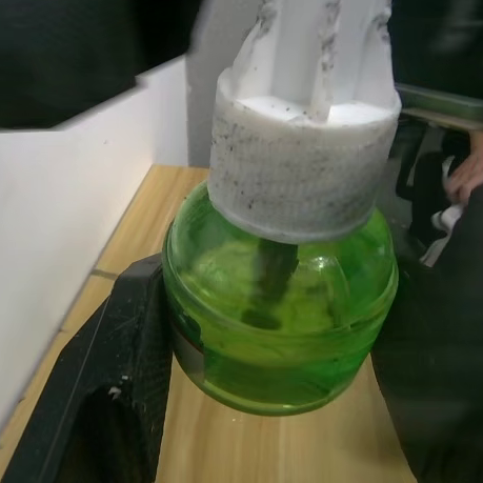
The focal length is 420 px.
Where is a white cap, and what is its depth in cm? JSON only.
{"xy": [308, 104], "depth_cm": 5.4}
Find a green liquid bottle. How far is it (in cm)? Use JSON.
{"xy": [255, 350], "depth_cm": 6.6}
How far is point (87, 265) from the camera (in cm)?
45.4
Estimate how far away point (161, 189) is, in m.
0.58
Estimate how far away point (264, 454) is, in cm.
30.9
